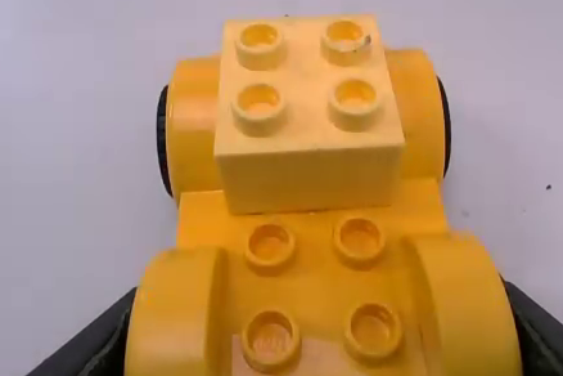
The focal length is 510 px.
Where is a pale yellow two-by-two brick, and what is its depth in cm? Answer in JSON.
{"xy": [310, 137], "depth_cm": 8.2}
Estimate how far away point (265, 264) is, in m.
0.08
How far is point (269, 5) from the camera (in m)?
0.17
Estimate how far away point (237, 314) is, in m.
0.08
